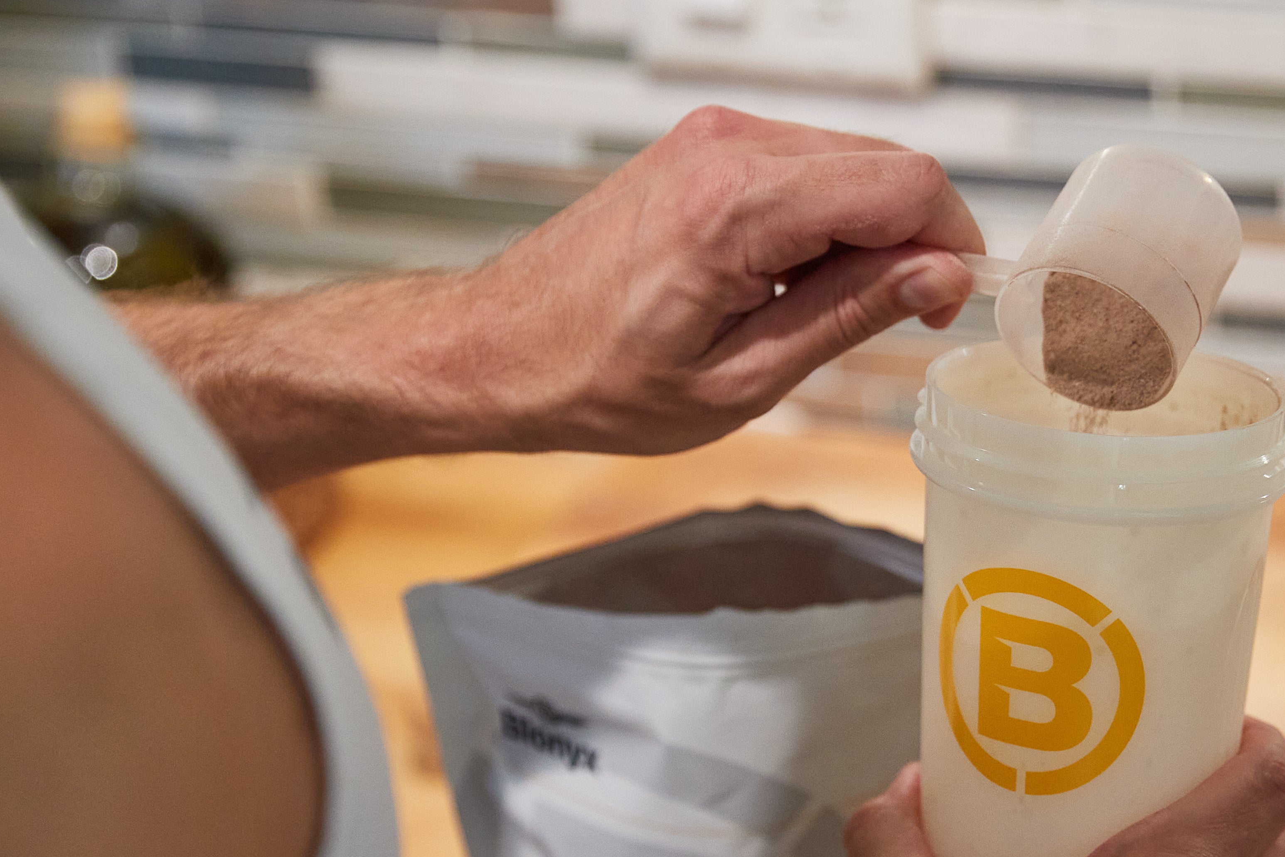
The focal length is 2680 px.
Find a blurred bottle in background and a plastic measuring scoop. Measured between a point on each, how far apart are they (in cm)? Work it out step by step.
Blurred bottle in background: pixel (115, 204), depth ≈ 123.9 cm
Plastic measuring scoop: pixel (1116, 277), depth ≈ 63.1 cm
Offset across the image ≈ 40.9 cm
Depth offset = 123.9 − 63.1 = 60.8 cm
Straight-line distance = √(offset across the image² + depth offset²) = √(40.9² + 60.8²) = 73.3 cm
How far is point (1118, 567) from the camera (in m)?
0.624
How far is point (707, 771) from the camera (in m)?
0.714
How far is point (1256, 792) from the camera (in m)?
0.650
